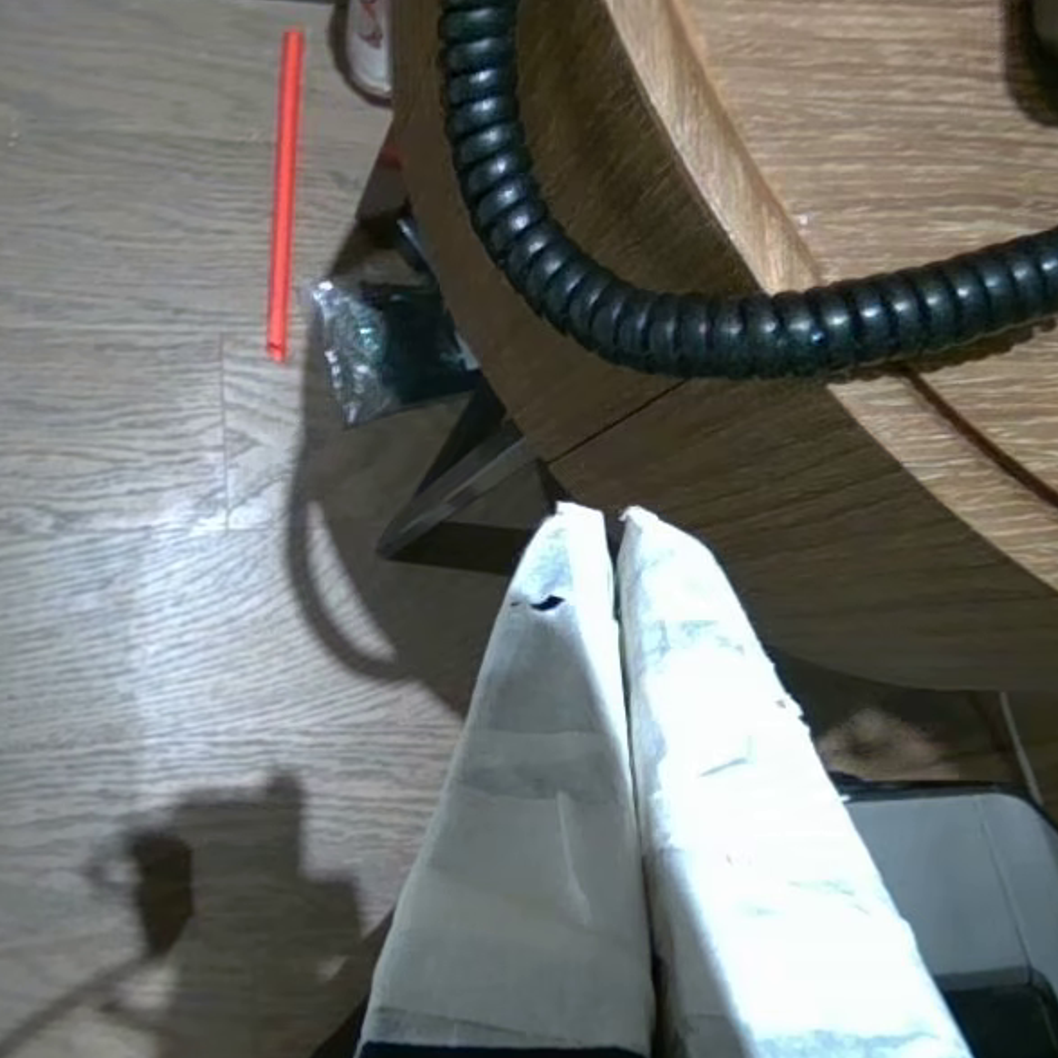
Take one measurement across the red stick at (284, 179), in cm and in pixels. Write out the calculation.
Real size ≈ 24.2 cm
Edge pixels: (274, 359), (294, 28)
Apparent size = √((294 - 274)² + (359 - 28)²) = 332 px
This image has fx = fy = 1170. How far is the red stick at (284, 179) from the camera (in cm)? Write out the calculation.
Distance = focal length · real size / apparent size = 1170 · 24.2 / 332 = 85.3 cm
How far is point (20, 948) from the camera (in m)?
0.73
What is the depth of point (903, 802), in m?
0.59
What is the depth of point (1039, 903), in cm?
60.4
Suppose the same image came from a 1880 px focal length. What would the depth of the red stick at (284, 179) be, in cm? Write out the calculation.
Distance = focal length · real size / apparent size = 1880 · 24.2 / 332 = 137.0 cm
